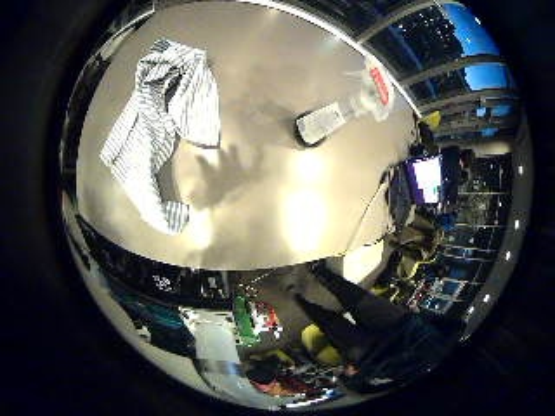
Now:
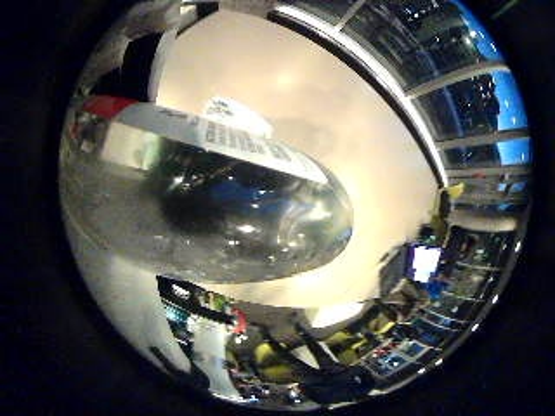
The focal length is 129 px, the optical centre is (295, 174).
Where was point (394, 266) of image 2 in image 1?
[397, 185]
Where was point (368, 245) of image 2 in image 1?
[358, 161]
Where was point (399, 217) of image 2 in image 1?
[381, 133]
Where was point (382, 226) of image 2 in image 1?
[365, 140]
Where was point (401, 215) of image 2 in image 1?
[382, 131]
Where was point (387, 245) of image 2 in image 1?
[380, 163]
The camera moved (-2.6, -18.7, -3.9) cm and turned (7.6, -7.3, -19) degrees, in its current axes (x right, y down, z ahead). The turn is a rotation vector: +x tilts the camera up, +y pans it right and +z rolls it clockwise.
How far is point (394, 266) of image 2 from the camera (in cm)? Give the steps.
Same point in image 1: (397, 185)
Lens distortion: too large to triangulate
Depth ~ 48.0 cm
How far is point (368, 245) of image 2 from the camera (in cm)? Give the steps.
Same point in image 1: (358, 161)
Lens distortion: too large to triangulate
Depth ~ 42.8 cm
